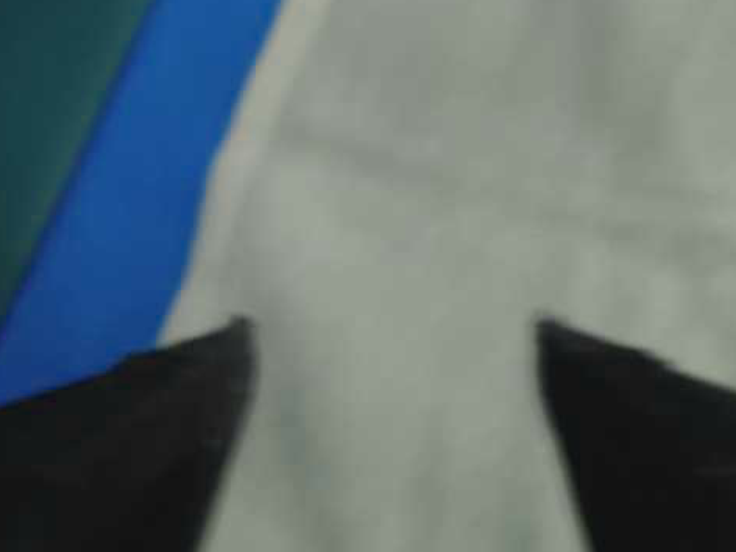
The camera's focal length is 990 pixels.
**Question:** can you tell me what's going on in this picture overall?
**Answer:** it's a blurry close-up of a pale grey, slightly wrinkled surface that looks like fabric, filling most of the view. a bright blue strip and a dark green area run along the left side. two dark gripper fingers poke in from the lower corners, with nothing clearly held between them.

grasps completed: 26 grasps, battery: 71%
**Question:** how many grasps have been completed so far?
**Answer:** 26 grasps have been completed.

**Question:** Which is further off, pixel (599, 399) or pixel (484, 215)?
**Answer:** pixel (484, 215)

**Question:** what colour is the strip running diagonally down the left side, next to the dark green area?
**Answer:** it's bright blue.

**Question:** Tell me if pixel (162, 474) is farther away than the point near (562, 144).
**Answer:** no

